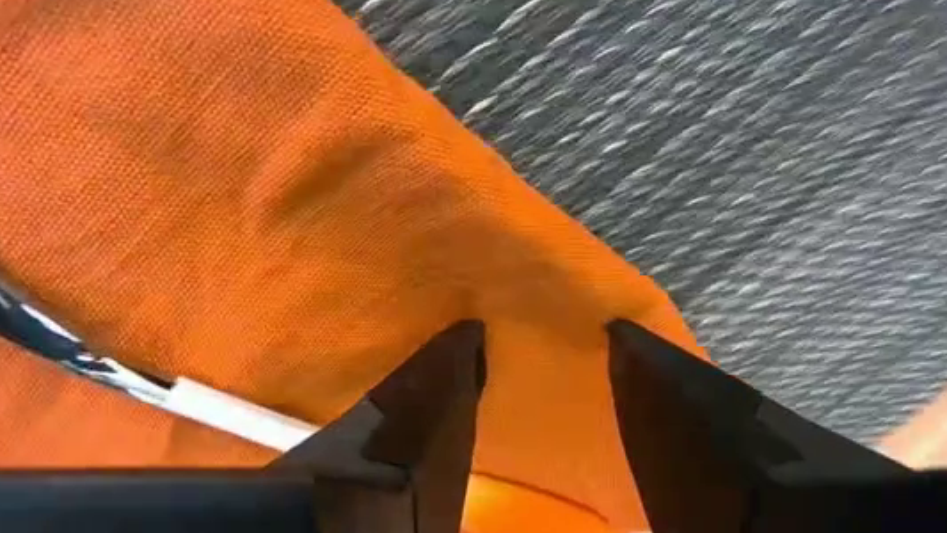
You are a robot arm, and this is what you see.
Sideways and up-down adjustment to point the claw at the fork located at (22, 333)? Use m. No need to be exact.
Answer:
left: 0.08 m, then up: 0.01 m
